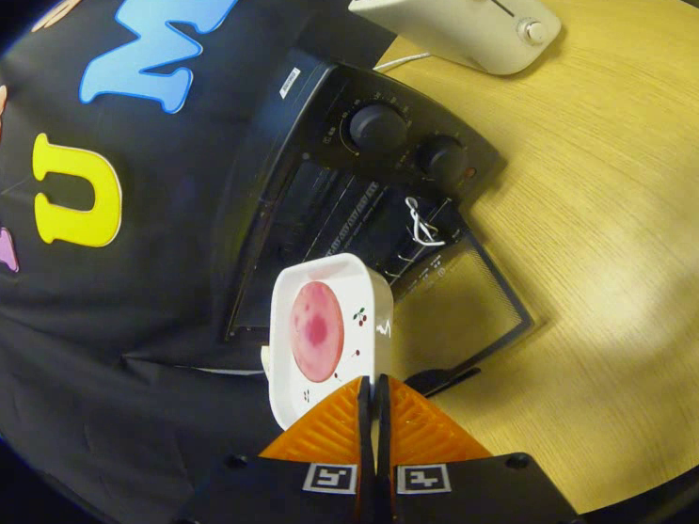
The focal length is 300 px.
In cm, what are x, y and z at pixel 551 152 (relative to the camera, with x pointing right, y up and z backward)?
(15.9, 10.1, -18.7)

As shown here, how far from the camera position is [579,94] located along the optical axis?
0.161 metres

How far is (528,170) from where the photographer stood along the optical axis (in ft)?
0.687

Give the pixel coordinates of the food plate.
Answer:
(328, 336)

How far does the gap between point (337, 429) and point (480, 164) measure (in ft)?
0.776

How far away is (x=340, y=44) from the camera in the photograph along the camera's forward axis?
0.450m

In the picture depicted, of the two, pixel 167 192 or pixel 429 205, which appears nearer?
pixel 429 205

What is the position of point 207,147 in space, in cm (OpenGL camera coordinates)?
(-29.1, 25.7, -51.6)

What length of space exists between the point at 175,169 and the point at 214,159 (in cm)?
9.1

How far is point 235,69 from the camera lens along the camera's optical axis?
42.6 centimetres

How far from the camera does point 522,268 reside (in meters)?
0.198

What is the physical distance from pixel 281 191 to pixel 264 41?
0.492 meters

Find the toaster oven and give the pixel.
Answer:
(375,185)

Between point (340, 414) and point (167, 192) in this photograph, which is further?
point (167, 192)

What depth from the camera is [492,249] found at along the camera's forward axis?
0.747 feet

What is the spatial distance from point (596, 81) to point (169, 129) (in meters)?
0.667

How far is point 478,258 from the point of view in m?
0.231

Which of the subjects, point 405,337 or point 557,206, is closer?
point 557,206

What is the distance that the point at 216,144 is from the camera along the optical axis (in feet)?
1.704
